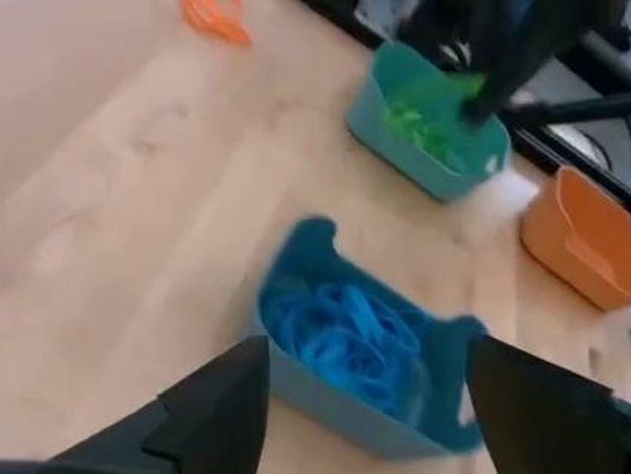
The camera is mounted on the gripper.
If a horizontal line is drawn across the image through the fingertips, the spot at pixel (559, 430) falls below it.
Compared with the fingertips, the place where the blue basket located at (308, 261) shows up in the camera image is higher.
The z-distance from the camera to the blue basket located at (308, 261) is 33 cm.
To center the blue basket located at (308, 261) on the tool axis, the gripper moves 2 cm to the left and 4 cm down.
